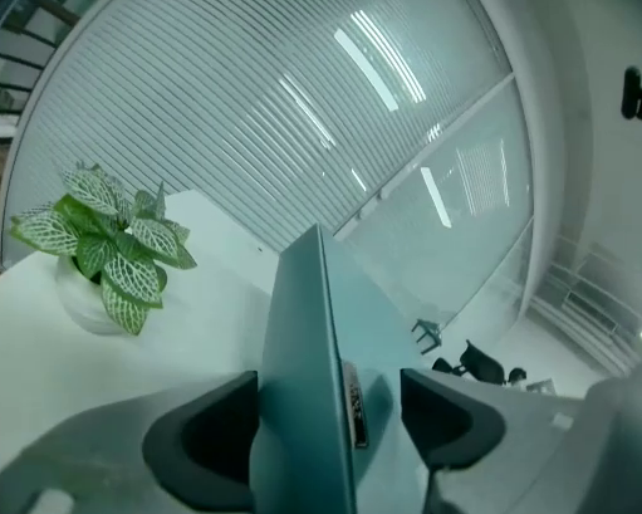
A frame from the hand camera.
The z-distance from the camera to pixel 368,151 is 542 millimeters.
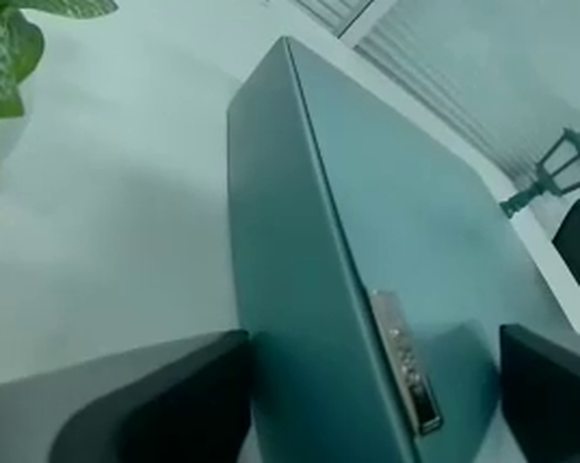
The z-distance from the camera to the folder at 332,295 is 103 millimeters.
